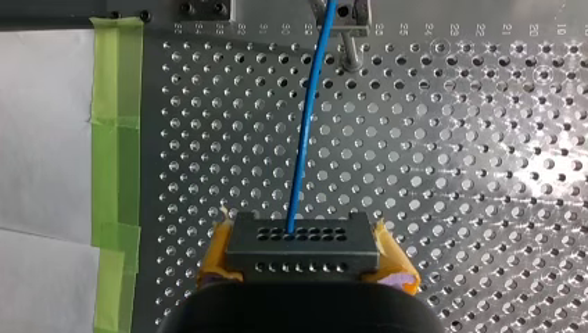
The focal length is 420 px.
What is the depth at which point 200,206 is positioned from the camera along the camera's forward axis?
0.389 meters

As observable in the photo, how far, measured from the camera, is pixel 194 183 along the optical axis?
0.389m

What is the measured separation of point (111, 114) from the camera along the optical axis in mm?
398

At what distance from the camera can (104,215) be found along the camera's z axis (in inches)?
16.00

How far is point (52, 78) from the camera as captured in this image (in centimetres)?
40.8

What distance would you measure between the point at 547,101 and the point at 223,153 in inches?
10.72

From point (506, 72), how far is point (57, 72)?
407 mm

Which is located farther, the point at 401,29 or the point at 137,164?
the point at 137,164

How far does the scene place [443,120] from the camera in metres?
0.347

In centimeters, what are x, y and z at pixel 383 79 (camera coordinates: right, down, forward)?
(7.4, -8.3, 35.3)

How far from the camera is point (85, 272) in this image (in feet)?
1.364

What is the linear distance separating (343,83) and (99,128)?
23.5cm

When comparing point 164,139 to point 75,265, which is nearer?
point 164,139

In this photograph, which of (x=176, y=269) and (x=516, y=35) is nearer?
(x=516, y=35)

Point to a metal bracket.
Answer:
(351, 14)

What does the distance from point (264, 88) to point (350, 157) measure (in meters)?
0.098

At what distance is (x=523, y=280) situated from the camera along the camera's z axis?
0.345 m

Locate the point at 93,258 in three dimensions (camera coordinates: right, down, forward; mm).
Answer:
(-199, 79, 412)

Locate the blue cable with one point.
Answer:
(305, 139)

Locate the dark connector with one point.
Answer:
[303,239]
